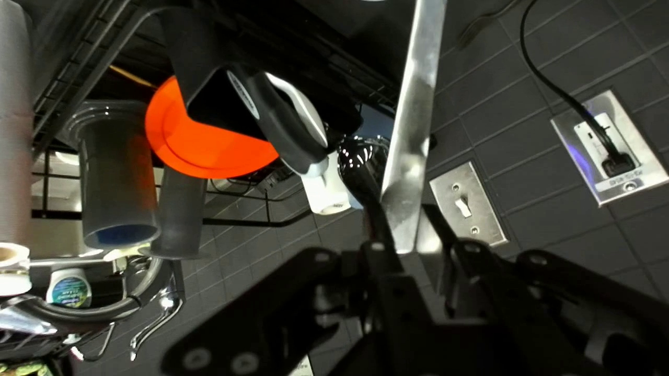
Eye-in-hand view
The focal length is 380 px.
The surface at (149, 327) is less than 100 centimeters from camera, true? Answer yes or no.
Answer: yes
Need depth of the surface at (123, 204) from the camera. Reply in plain English.
Answer: In camera coordinates, the surface at (123, 204) has a depth of 34.3 centimeters.
How far is the surface at (510, 90) from where the picture was taken? Reply in plain English.
Answer: As far as I can tell, the surface at (510, 90) is 47.7 centimeters from the camera.
distance from the surface at (295, 262) to the surface at (123, 204)? Reply in plain English.
Answer: The actual distance between the surface at (295, 262) and the surface at (123, 204) is close to 29.0 centimeters.
From this vantage point, how far off is the surface at (554, 219)? Reply in plain English.
Answer: The camera depth at the surface at (554, 219) is 43.4 centimeters.
